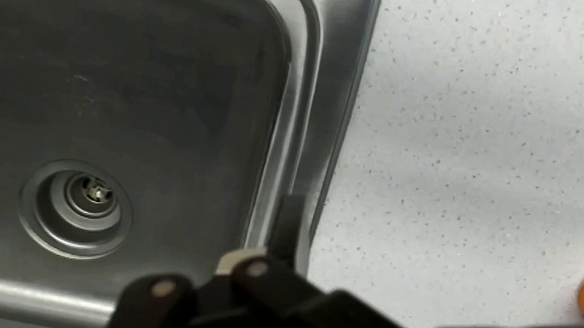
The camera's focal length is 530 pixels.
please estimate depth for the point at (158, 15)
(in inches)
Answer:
19
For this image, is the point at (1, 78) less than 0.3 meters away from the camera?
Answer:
No.
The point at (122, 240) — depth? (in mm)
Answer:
598
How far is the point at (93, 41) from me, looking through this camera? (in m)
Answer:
0.50
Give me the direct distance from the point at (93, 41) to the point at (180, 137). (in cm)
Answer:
12
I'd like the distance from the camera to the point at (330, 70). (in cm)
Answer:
37
